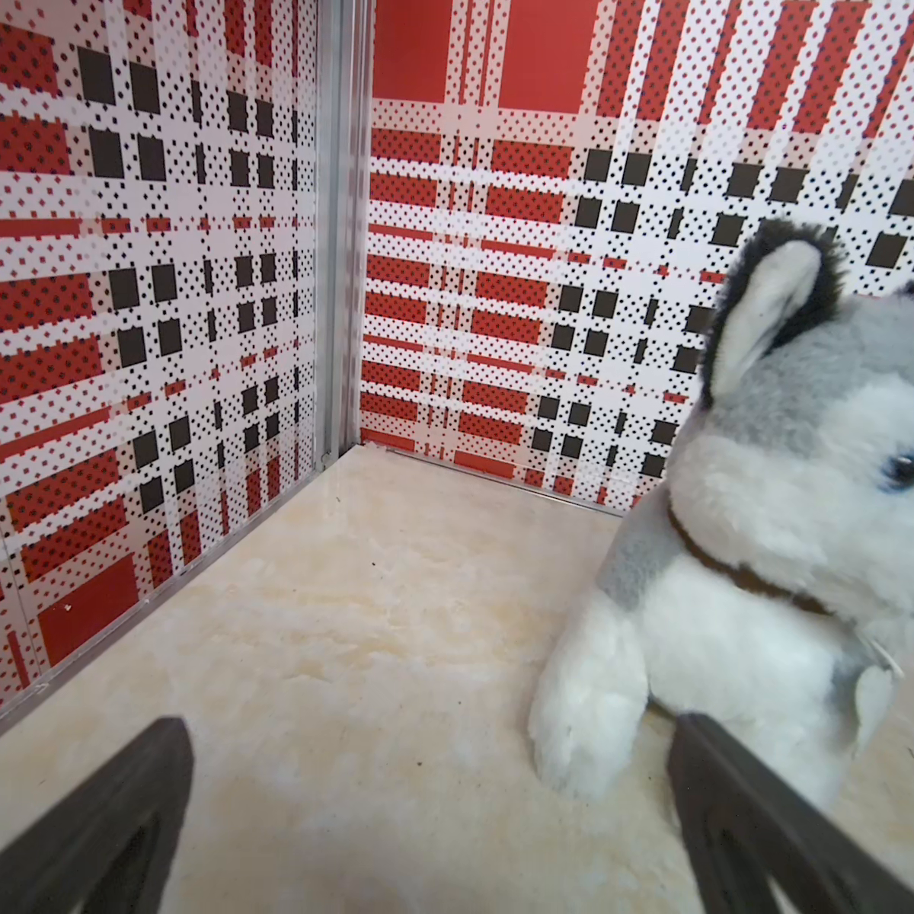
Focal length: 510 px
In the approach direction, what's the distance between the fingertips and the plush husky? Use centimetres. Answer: 7.7
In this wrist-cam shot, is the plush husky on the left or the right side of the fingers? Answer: right
